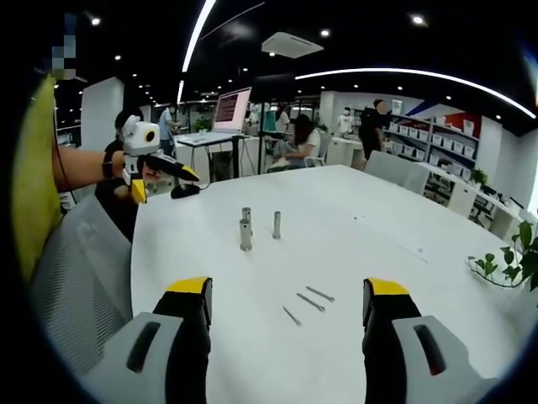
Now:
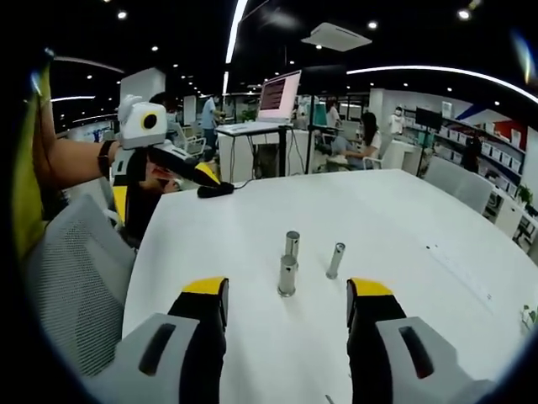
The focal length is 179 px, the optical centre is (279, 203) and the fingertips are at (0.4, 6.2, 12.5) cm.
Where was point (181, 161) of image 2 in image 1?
[171, 164]
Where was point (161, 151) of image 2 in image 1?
[156, 157]
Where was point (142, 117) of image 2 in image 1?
[145, 133]
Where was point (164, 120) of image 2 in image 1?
[158, 135]
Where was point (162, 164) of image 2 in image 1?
[156, 167]
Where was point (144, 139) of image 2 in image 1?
[145, 149]
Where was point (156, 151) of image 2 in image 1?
[152, 157]
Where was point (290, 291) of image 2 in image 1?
[248, 246]
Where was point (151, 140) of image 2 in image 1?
[150, 150]
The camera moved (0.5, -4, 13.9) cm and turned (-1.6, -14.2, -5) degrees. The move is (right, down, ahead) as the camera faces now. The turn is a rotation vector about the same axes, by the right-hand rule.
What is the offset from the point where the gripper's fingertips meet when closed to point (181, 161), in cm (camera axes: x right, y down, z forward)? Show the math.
In image 1: (171, 164)
Lens distortion: too large to triangulate
Depth by eye ≈ 23.0 cm
Right of the camera ≈ -14.6 cm
Down from the camera ≈ -6.3 cm
From the fingertips = (right, down, depth) - fingertips = (-14.6, -6.3, 23.0) - (0.4, 6.2, 12.5) = (-15.0, -12.5, 10.5) cm
Between the fingers? no
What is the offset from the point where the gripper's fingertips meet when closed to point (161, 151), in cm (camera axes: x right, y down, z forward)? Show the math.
In image 1: (156, 157)
Lens distortion: too large to triangulate
Depth by eye ≈ 21.8 cm
Right of the camera ≈ -17.8 cm
Down from the camera ≈ -7.9 cm
From the fingertips = (right, down, depth) - fingertips = (-17.8, -7.9, 21.8) - (0.4, 6.2, 12.5) = (-18.2, -14.1, 9.3) cm
Between the fingers? no
